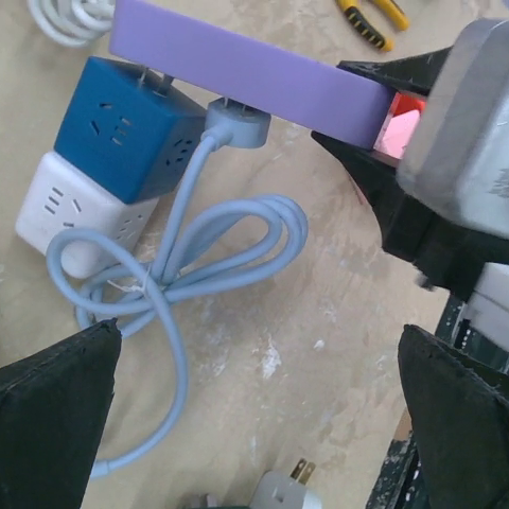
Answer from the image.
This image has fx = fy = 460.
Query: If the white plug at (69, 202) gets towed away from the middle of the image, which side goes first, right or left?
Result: left
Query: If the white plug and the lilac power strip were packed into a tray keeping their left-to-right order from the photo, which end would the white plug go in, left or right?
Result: left
